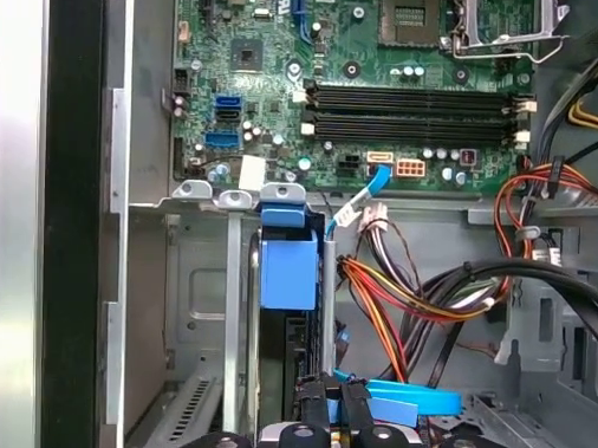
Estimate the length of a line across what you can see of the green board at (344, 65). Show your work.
Physical size ≈ 24.3 cm
Endpoints: (175, 62), (531, 69)
Size in pixels = √((531 − 175)² + (69 − 62)²) = 356 px
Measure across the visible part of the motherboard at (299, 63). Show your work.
Physical size ≈ 24.4 cm
Endpoints: (174, 61), (532, 68)
Size in pixels = √((532 − 174)² + (68 − 61)²) = 358 px
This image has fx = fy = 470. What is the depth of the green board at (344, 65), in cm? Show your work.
Distance from the camera = focal length × physical size ÷ size in pixels = 470 × 24.3 ÷ 356 = 32.1 cm
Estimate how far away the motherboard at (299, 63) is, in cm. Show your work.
Distance from the camera = focal length × physical size ÷ size in pixels = 470 × 24.4 ÷ 358 = 32.0 cm
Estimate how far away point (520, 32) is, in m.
0.316
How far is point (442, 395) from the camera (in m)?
0.174
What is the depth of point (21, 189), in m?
0.331
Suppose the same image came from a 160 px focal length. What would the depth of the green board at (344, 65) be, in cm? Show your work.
Distance from the camera = focal length × physical size ÷ size in pixels = 160 × 24.3 ÷ 356 = 10.9 cm
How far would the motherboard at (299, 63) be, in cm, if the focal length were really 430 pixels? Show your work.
Distance from the camera = focal length × physical size ÷ size in pixels = 430 × 24.4 ÷ 358 = 29.3 cm
